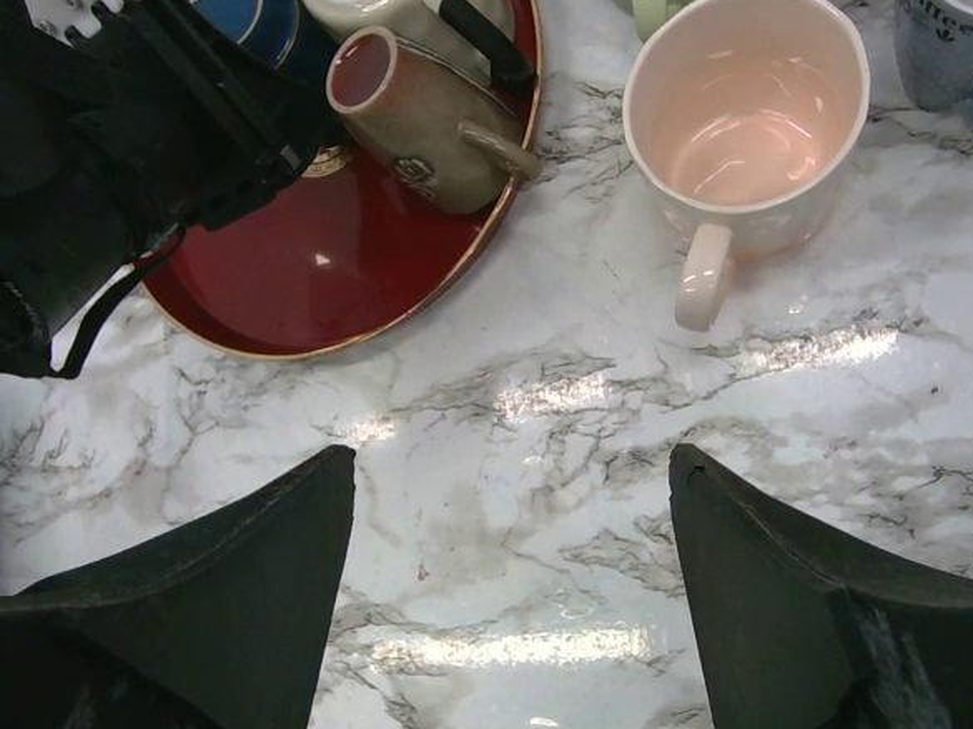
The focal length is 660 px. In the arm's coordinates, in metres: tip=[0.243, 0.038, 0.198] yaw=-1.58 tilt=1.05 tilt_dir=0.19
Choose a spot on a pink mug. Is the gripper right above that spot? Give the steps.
Pink mug: pixel (749, 95)
Where the gripper would land: (648, 462)
Error right in the image ≈ 0.058 m
Error up in the image ≈ 0.168 m
Image right, in the arm's axes = (cos(yaw), sin(yaw)) = (cos(-1.58), sin(-1.58)) = (-0.009, -1.000)
Image up, in the arm's axes = (-sin(yaw), cos(yaw)) = (1.000, -0.009)
Move = error right * image right + error up * image up = 0.058 * (-0.009, -1.000) + 0.168 * (1.000, -0.009) = (0.167, -0.060) m
Goal = tip + move = (0.243, 0.038) + (0.167, -0.060) = (0.410, -0.022) m
Distance to move = sqrt(0.167^2 + (-0.060)^2) = 0.177 m
Lined up (within 0.02 m)? 0.177 >= 0.02, so no
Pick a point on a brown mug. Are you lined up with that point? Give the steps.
Brown mug: pixel (400, 112)
Where the gripper would land: (648, 462)
Error right in the image ≈ -0.087 m
Error up in the image ≈ 0.153 m
Image right, in the arm's axes = (cos(yaw), sin(yaw)) = (cos(-1.58), sin(-1.58)) = (-0.009, -1.000)
Image up, in the arm's axes = (-sin(yaw), cos(yaw)) = (1.000, -0.009)
Move = error right * image right + error up * image up = -0.087 * (-0.009, -1.000) + 0.153 * (1.000, -0.009) = (0.154, 0.086) m
Goal = tip + move = (0.243, 0.038) + (0.154, 0.086) = (0.397, 0.124) m
Distance to move = sqrt(0.154^2 + 0.086^2) = 0.176 m
Lined up (within 0.02 m)? 0.176 >= 0.02, so no
